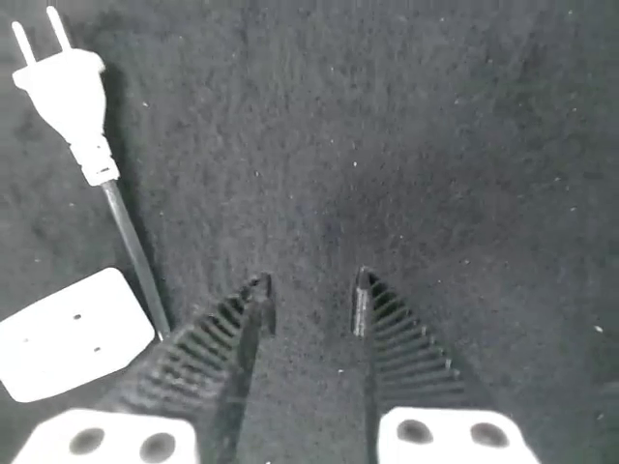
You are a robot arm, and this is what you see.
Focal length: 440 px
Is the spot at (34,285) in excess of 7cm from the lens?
Yes
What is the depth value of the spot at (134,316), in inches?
Around 6.1in.
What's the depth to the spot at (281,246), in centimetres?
Roughly 14.6cm from the viewpoint.
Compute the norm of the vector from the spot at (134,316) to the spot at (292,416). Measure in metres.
~0.066m
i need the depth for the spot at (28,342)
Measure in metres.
0.160m or so.
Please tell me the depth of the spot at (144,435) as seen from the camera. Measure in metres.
0.073m from the camera.
